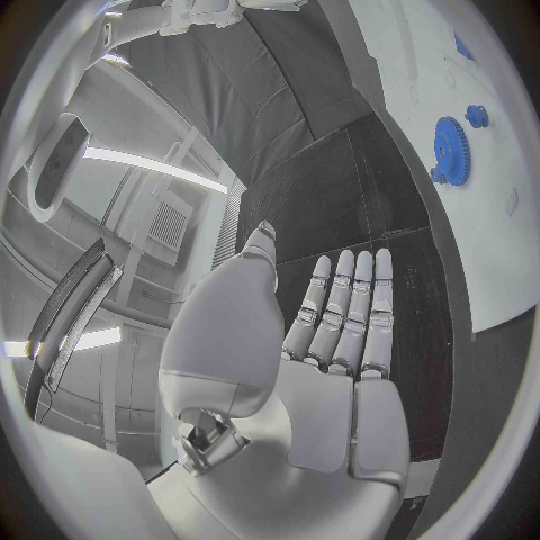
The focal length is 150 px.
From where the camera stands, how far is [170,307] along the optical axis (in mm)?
1838

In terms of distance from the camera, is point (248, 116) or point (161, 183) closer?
point (248, 116)

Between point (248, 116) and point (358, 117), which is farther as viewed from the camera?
point (248, 116)

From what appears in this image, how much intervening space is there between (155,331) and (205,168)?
2.241 meters

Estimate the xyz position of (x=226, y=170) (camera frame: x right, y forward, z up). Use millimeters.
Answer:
(-767, 2274, 1329)

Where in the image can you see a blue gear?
(450, 147)

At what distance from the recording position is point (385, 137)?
0.605m

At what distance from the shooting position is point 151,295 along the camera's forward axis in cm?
163.8

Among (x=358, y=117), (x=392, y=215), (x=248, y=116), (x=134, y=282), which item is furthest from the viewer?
(x=134, y=282)

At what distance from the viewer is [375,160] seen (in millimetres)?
636

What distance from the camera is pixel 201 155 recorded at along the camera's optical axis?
2.279 m

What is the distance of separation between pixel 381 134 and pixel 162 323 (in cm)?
220.9

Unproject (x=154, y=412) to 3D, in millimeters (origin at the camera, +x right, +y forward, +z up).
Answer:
(-1704, 1450, -1631)

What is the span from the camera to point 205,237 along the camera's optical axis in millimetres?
1914

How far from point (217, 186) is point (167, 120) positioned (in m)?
1.500

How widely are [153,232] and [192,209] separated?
745mm

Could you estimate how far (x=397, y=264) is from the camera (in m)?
0.518

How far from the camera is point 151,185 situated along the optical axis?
1552 millimetres
